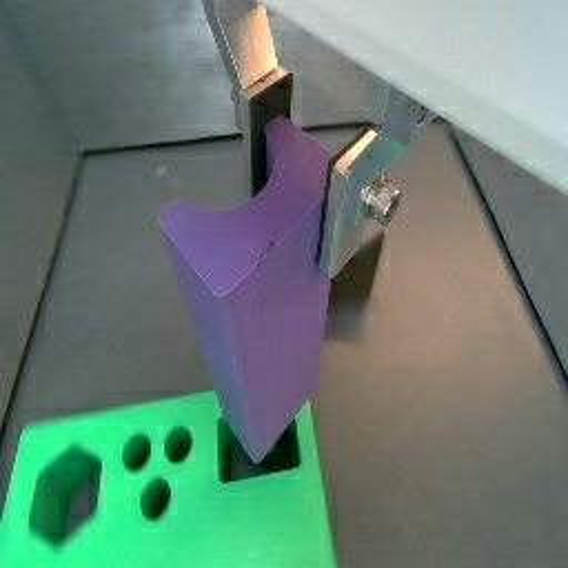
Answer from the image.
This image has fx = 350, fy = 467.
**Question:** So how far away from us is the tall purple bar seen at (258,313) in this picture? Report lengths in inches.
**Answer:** 5.1 inches

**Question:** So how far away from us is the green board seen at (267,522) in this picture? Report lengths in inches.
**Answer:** 9.4 inches

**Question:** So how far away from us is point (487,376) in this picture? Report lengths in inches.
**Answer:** 13.1 inches

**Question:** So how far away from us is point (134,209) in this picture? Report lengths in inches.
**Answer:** 17.7 inches

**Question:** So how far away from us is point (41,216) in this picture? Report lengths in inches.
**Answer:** 16.4 inches

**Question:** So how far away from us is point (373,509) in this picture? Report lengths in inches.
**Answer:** 11.2 inches

